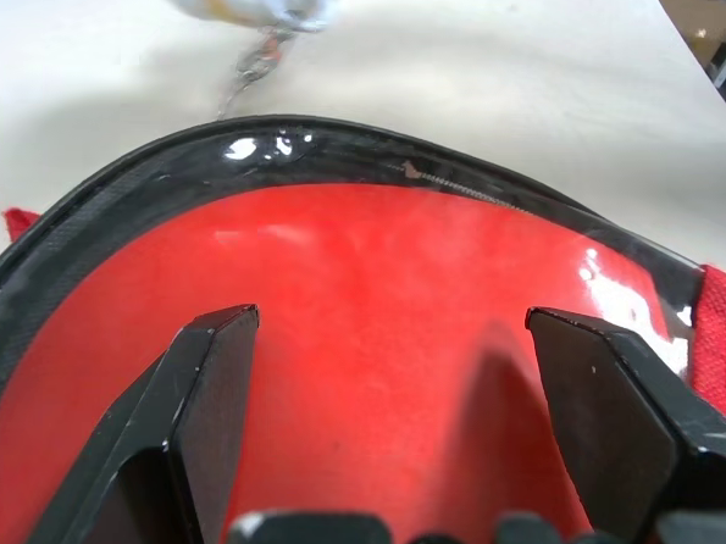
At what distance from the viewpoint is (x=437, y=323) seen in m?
0.11

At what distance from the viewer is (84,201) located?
11.7 cm

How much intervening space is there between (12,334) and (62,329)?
0.044 ft

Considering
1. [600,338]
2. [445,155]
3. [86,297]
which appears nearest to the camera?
[600,338]

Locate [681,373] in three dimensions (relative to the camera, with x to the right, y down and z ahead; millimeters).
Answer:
(74, 24, 111)

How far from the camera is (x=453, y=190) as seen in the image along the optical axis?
0.15 m

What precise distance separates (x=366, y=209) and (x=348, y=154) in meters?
0.02

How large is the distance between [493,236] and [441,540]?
0.09m

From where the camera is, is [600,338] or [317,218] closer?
[600,338]

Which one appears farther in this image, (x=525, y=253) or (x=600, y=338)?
(x=525, y=253)

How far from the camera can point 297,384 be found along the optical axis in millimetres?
108

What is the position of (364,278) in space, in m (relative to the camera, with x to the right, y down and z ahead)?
(0.000, 0.002, 0.119)

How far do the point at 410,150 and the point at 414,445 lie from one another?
0.10 m

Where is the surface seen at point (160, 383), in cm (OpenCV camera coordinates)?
(-2.8, 1.6, 6.6)

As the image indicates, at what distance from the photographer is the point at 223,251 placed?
123mm

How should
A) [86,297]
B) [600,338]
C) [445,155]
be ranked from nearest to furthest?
[600,338]
[86,297]
[445,155]

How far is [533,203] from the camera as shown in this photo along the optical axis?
0.499 ft

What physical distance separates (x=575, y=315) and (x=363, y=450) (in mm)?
51

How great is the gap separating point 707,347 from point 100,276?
6.02 inches

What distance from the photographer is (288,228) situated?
0.431 ft

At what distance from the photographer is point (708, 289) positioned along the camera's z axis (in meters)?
0.13

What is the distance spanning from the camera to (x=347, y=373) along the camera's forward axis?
107 millimetres
